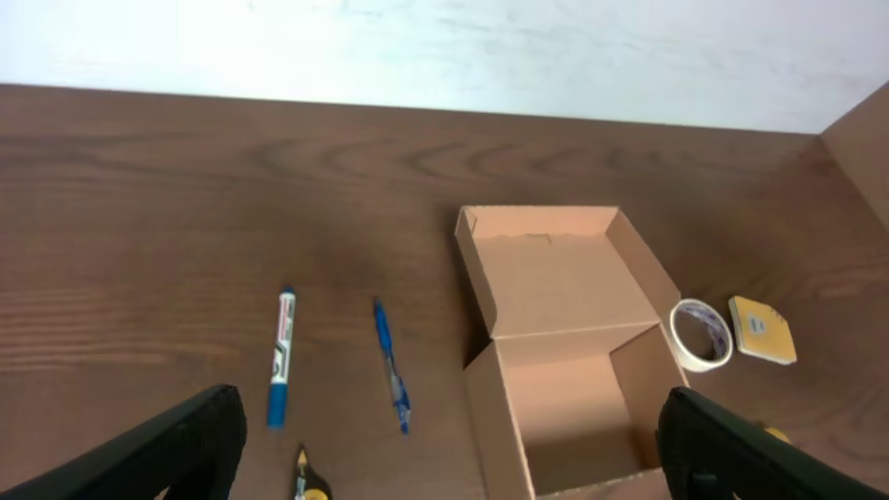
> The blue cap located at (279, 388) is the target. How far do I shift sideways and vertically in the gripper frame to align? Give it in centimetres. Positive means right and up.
-15.9, -23.2
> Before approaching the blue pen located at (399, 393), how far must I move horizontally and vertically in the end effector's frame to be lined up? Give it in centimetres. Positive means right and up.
-4.9, -26.0
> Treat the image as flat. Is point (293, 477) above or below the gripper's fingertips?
below
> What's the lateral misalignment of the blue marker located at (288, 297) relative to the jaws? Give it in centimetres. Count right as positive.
-16.6
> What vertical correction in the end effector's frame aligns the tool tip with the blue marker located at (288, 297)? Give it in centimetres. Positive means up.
-17.8
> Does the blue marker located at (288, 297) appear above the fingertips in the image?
yes
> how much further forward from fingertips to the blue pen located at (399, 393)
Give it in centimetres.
27.7
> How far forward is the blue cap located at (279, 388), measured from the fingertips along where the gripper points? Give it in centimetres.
25.3
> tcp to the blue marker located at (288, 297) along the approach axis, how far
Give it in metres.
0.328
